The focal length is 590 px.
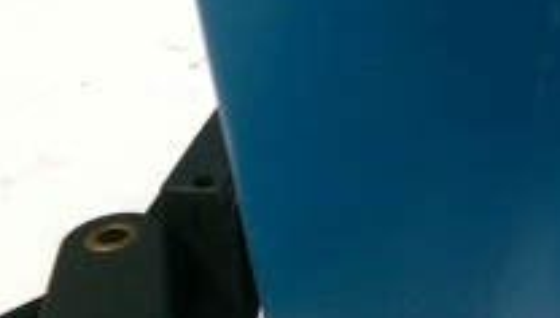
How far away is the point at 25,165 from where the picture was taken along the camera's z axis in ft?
0.65

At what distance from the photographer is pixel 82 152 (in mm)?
200

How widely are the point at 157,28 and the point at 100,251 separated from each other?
7.18 inches

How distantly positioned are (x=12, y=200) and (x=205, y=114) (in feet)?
0.21

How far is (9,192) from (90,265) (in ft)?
0.44

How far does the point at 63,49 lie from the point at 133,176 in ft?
0.25

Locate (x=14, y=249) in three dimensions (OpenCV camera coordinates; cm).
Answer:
(-7.3, 2.4, 17.8)

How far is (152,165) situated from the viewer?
0.635 ft

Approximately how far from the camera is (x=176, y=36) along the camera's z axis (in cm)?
23.7

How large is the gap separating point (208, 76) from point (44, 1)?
0.309 feet

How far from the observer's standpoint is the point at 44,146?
204 mm

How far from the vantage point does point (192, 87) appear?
0.709ft

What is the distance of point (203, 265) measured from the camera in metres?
0.08

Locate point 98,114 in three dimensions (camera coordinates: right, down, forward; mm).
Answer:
(-61, -16, 212)

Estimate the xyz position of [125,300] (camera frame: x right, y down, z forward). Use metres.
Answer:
(-0.016, 0.014, 0.065)

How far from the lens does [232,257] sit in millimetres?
82

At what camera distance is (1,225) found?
7.27 inches
